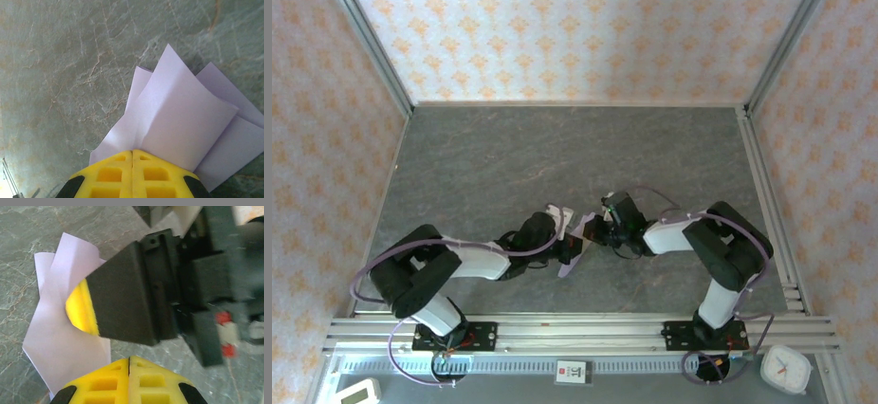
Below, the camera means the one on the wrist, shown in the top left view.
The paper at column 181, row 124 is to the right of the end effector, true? yes
